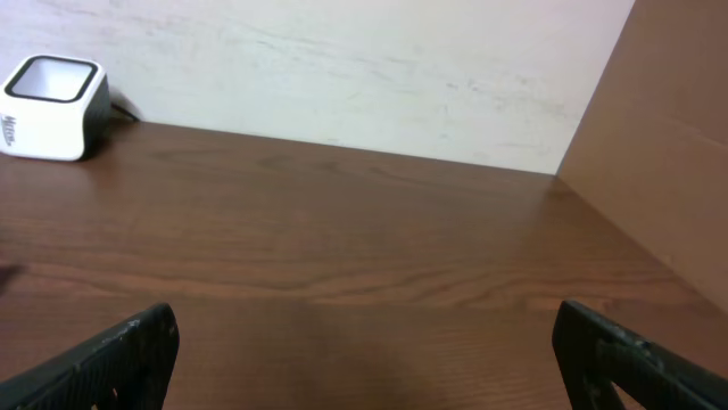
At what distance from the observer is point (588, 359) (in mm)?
82

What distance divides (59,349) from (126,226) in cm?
13.9

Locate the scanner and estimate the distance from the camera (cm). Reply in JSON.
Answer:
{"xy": [51, 93], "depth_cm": 41.5}

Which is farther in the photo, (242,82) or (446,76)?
(446,76)

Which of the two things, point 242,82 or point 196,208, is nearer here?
point 196,208

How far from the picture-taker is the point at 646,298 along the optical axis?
430 millimetres

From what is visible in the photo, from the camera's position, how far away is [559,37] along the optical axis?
594 mm

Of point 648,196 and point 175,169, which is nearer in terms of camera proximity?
point 175,169

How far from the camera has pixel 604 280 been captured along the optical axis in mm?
445

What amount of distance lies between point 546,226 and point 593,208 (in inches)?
6.15

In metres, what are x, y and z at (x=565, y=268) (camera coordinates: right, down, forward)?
(0.253, 0.080, 0.452)

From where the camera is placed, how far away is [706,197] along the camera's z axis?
470mm

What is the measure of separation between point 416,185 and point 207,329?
1.219ft

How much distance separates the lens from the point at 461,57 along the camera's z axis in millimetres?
585

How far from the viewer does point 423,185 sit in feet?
1.868

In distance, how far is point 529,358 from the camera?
12.50 inches

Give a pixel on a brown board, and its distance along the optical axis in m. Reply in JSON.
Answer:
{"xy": [671, 149], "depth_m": 0.515}

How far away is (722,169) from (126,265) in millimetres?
673

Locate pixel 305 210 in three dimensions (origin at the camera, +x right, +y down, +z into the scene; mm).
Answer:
(-66, 8, 443)
